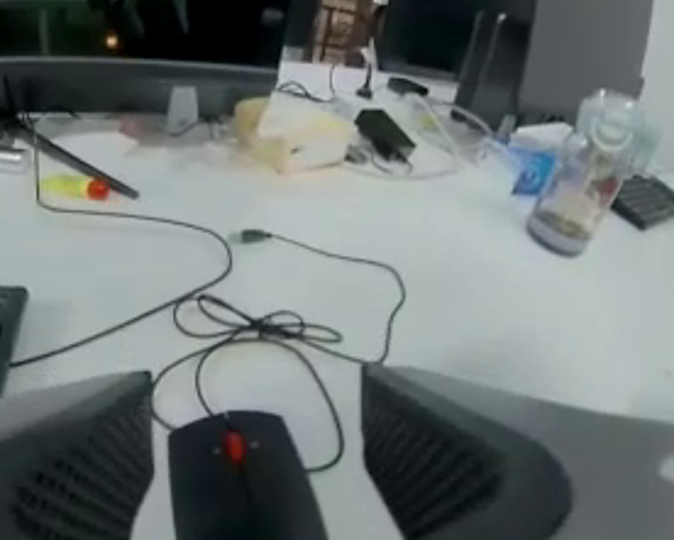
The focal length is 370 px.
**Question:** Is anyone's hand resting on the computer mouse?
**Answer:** No

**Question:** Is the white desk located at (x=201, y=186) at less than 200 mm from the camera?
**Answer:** No.

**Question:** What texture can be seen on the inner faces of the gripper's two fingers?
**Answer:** They are covered in rows of dark ridges.

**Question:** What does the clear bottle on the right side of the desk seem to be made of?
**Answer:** Clear plastic or glass

